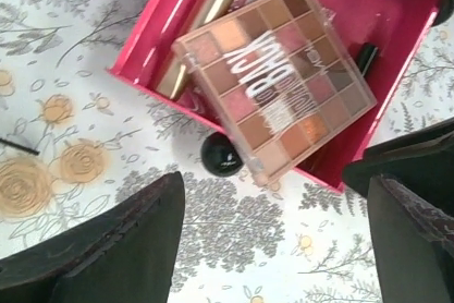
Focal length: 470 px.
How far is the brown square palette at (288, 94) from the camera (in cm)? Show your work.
Real size ≈ 10.1 cm
Edges: (236, 10), (320, 145)
Size in the image = √((320 − 236)² + (145 − 10)²) = 159 px
Depth = focal length × real size ÷ size in the image = 470 × 10.1 ÷ 159 = 29.9 cm
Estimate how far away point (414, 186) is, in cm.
25.2
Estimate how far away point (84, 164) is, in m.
0.32
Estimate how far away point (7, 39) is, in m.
0.30
